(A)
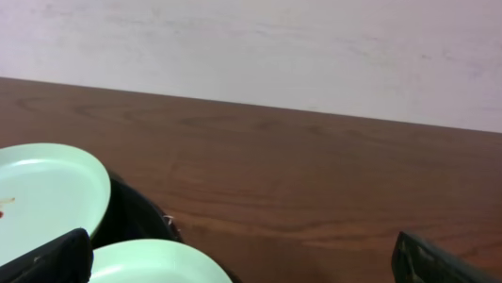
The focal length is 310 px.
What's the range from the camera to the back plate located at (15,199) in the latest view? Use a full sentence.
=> The estimated depth of the back plate located at (15,199) in the latest view from the camera is 29.8 centimetres.
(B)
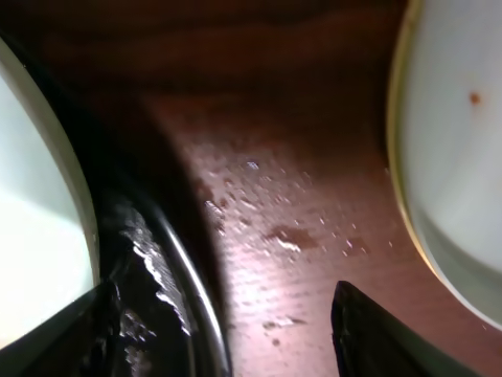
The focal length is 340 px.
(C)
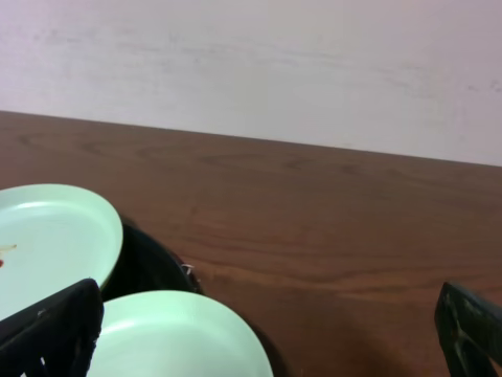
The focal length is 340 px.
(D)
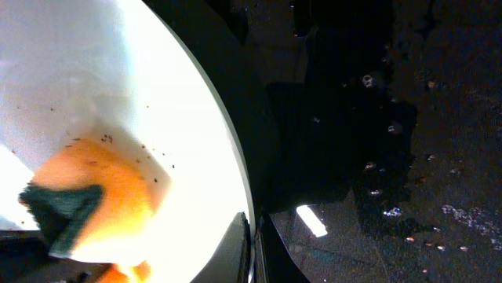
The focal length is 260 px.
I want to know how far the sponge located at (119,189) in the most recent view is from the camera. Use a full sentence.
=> Relative to the camera, the sponge located at (119,189) in the most recent view sits at a depth of 12.1 centimetres.
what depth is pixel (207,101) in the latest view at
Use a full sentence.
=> The camera is separated from pixel (207,101) in the latest view by 9.1 centimetres.
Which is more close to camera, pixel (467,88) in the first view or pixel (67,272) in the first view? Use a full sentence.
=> The nearer to the camera, of pixel (467,88) in the first view and pixel (67,272) in the first view, is pixel (67,272) in the first view.
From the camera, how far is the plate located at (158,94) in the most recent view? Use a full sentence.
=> Relative to the camera, the plate located at (158,94) in the most recent view sits at a depth of 9.9 centimetres.
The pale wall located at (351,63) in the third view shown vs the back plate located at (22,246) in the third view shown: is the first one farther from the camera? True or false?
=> True
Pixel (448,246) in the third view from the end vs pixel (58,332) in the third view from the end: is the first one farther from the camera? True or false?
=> True
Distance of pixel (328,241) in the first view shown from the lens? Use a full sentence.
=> Measured from the camera, pixel (328,241) in the first view shown is 32.8 centimetres away.
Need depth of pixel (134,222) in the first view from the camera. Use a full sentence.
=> Looking through the camera, pixel (134,222) in the first view is about 32.0 centimetres away.
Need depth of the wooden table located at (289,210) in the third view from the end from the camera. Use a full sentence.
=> The estimated depth of the wooden table located at (289,210) in the third view from the end from the camera is 13.0 centimetres.
